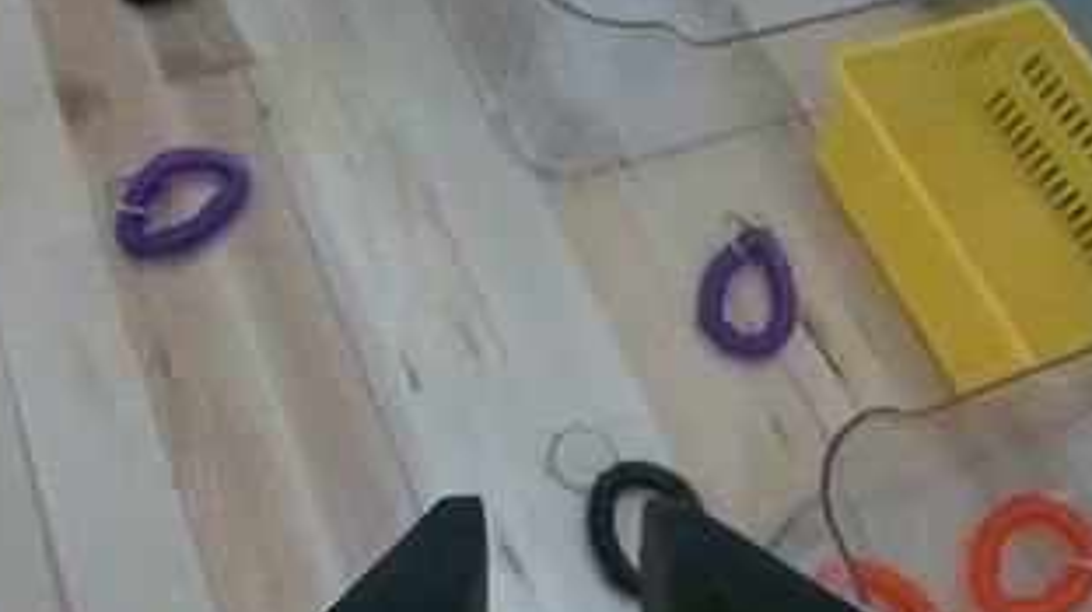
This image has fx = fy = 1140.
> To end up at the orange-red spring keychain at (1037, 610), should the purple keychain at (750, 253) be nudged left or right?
right
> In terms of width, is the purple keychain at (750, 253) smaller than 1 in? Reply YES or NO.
NO
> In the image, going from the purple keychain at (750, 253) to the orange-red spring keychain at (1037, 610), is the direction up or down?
down
